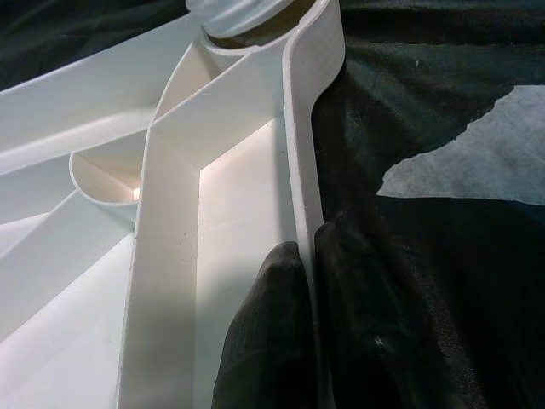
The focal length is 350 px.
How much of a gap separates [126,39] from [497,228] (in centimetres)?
20.5

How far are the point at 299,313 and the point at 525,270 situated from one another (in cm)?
6.9

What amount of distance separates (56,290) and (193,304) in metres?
0.09

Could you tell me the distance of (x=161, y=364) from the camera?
0.353 ft

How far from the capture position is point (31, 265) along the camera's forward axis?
0.543 ft

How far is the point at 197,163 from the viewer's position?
0.16m

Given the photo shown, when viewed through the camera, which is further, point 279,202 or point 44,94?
point 44,94

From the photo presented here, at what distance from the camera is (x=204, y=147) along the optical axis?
15.6 centimetres

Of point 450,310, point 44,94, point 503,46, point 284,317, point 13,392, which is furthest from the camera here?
point 44,94

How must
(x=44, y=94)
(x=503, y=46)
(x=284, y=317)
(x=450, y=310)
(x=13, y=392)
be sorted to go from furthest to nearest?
(x=44, y=94), (x=13, y=392), (x=503, y=46), (x=450, y=310), (x=284, y=317)

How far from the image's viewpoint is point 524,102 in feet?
0.36

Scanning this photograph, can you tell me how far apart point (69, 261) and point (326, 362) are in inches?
5.93

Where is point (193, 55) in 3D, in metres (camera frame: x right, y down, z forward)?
(-0.039, -0.070, 0.161)

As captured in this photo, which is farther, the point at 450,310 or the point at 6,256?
the point at 6,256

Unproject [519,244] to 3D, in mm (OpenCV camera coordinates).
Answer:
(68, 11, 96)

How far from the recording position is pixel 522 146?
4.19 inches

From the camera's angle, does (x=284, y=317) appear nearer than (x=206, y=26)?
Yes

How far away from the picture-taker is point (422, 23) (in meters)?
0.13

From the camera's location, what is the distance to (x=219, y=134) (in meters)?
0.15

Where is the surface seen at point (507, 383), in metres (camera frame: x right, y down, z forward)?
(0.056, 0.043, 0.084)

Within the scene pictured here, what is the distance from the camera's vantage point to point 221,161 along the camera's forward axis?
0.519ft

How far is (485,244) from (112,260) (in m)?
0.16

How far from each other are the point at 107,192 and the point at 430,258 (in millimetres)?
141
